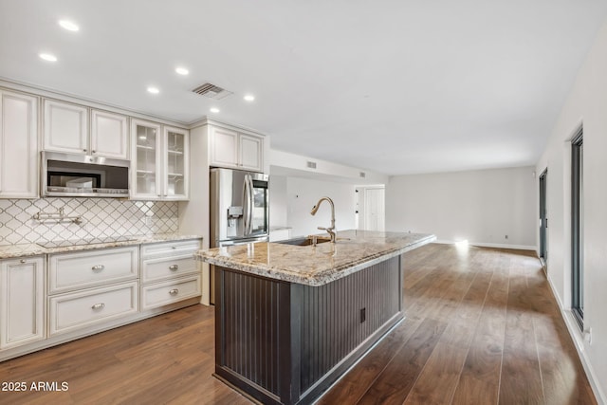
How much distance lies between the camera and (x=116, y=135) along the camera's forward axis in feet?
10.5

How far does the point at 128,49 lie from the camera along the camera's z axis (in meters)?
2.06

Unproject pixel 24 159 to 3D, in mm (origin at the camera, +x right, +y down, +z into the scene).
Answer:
(-2528, -386, 2615)

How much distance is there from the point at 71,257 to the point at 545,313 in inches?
199

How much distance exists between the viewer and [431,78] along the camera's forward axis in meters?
2.51

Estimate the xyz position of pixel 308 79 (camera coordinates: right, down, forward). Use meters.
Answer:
(0.05, -1.09, 2.56)

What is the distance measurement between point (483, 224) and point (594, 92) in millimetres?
7681

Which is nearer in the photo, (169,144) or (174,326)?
(174,326)

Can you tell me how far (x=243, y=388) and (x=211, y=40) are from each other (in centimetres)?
235

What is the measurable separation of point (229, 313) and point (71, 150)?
7.72ft

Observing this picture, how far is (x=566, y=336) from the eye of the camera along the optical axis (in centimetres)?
275

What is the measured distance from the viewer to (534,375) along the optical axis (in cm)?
213

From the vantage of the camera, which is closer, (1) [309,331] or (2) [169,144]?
(1) [309,331]

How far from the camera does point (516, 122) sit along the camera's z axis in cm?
385

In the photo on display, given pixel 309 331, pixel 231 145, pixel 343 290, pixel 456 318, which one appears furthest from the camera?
pixel 231 145

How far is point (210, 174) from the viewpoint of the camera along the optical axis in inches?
142

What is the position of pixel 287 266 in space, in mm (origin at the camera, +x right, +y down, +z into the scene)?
(-87, 352, 1600)

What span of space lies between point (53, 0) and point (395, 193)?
32.5 feet

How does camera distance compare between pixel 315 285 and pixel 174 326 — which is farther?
pixel 174 326

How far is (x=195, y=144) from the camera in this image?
12.3 ft

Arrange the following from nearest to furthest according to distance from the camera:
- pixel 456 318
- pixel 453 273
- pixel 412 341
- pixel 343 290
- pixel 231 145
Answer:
pixel 343 290 < pixel 412 341 < pixel 456 318 < pixel 231 145 < pixel 453 273

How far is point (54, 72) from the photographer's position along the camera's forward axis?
94.0 inches

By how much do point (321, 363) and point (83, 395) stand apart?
1.60 metres
